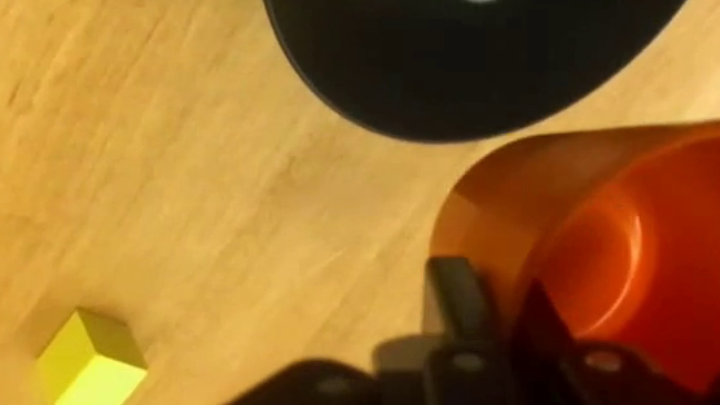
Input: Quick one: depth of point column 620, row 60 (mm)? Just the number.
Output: 353
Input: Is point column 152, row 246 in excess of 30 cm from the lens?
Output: Yes.
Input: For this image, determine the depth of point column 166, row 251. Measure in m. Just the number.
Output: 0.42
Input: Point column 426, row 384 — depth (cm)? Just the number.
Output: 12
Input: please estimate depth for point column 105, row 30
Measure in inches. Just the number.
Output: 14
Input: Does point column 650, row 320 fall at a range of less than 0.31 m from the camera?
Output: Yes.
